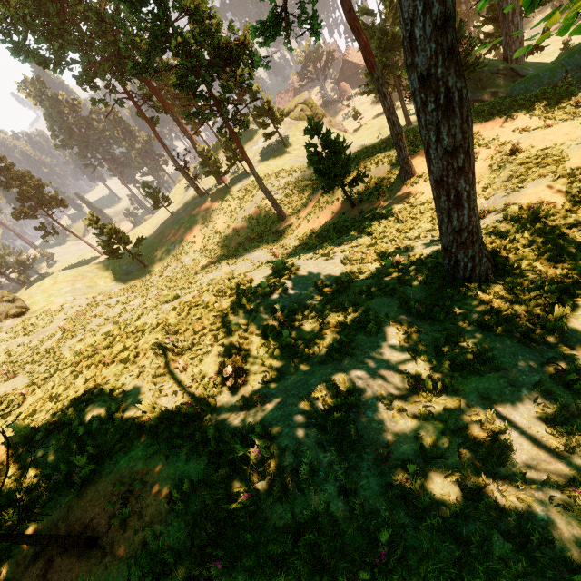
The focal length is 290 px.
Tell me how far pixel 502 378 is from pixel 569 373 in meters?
1.32

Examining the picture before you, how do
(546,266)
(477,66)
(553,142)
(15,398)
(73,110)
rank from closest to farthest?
(546,266)
(15,398)
(553,142)
(477,66)
(73,110)

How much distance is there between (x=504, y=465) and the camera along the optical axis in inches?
181

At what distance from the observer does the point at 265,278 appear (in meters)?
10.9

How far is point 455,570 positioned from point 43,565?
6798 millimetres

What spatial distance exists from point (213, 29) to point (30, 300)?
33514 mm

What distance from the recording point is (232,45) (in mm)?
20141

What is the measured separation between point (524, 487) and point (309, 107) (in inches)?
2182

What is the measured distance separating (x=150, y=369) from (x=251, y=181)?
111 ft

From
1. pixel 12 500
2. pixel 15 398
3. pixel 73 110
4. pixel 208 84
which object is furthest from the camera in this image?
pixel 73 110

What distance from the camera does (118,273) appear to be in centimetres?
3809

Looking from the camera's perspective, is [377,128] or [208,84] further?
[377,128]

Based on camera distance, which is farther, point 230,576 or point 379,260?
point 379,260

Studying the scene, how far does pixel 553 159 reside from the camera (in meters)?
11.5

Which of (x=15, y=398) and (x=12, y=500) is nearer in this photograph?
(x=12, y=500)

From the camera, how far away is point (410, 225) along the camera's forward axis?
13156mm

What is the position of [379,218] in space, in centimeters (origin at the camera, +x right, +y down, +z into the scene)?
(473, -386, 1553)

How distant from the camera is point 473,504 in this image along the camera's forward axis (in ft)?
14.0

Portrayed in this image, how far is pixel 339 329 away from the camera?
7734 millimetres

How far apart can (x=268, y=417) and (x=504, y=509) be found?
3842mm

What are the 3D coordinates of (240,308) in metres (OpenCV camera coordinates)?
(-1.58, 0.56, 9.12)

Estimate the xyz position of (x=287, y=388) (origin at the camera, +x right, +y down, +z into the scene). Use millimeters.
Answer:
(-70, 2159, 6367)

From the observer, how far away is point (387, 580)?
387 centimetres
